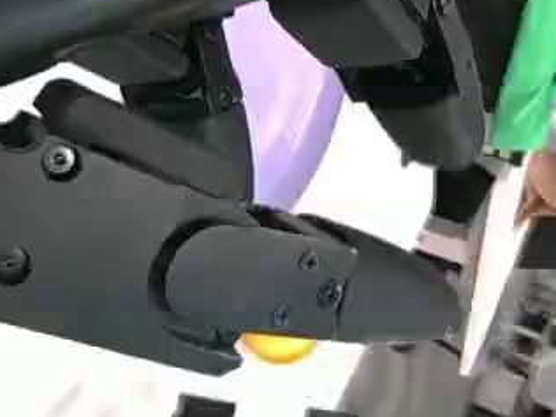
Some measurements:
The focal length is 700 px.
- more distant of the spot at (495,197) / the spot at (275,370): The spot at (495,197).
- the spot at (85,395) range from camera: 14.0 inches.
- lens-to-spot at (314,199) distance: 22.1 inches.
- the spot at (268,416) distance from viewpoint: 23.8 inches.
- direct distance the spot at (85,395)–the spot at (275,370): 10.1 inches.
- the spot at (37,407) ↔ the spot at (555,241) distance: 65.1 inches.
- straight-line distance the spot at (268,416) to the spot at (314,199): 7.5 inches.
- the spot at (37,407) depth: 12.8 inches.
